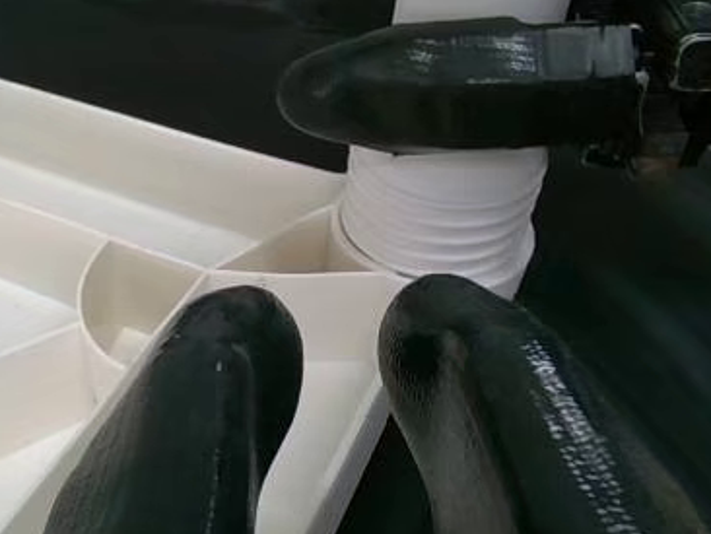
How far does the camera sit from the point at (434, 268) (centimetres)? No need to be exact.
Its depth is about 19 centimetres.
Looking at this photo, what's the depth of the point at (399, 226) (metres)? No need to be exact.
Roughly 0.19 metres from the viewpoint.
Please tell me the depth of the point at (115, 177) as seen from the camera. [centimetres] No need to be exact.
The camera is 24 centimetres from the point at (115, 177).
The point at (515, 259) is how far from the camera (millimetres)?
That's 202 millimetres.
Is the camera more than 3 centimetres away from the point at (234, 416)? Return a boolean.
True
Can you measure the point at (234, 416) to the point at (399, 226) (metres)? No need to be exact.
I get 0.12 metres.
